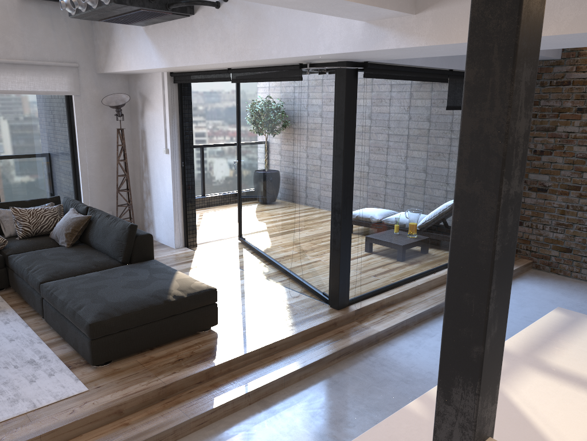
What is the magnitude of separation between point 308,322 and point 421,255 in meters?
1.68

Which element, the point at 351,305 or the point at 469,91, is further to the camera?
the point at 351,305

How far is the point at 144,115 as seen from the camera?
6.22m

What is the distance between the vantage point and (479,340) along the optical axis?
1.06m

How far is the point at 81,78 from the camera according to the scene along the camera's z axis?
6017mm

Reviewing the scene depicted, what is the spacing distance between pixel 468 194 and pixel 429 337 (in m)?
3.57

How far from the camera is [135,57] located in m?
5.33

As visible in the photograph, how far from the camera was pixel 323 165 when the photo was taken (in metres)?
4.44

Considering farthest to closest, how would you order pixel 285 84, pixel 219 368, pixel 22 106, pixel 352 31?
pixel 22 106, pixel 285 84, pixel 219 368, pixel 352 31

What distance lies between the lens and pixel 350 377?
3705 millimetres

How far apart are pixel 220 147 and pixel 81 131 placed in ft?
9.88

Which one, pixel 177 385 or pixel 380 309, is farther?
pixel 380 309

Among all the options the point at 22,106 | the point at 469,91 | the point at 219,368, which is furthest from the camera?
the point at 22,106

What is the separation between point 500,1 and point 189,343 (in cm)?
332

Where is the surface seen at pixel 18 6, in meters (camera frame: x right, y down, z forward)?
(-2.95, -2.37, 5.45)

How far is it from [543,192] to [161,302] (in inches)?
182

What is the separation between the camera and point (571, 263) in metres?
5.86

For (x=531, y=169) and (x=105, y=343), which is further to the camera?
(x=531, y=169)

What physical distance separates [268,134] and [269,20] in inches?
71.3

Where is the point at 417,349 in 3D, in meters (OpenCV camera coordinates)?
(1.01, 0.99, 4.13)

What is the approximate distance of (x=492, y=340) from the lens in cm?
107

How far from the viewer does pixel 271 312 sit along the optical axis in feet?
14.2

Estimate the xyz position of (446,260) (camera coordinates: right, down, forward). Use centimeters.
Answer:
(168, 35, 558)
